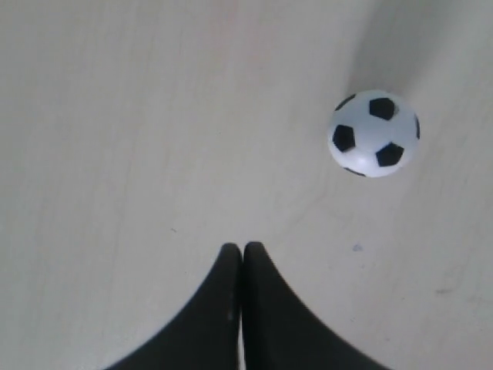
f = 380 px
### will need to grip the ball, how wide is it
Use centimetres. Number only.
3.3

